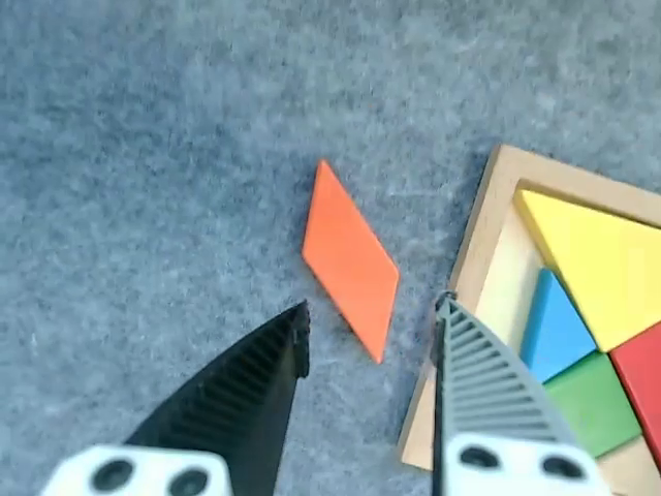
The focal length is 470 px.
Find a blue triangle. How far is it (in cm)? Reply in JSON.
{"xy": [559, 340], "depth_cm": 17.0}
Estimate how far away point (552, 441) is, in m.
0.078
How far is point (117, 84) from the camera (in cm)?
16.0
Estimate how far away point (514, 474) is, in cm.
7.1
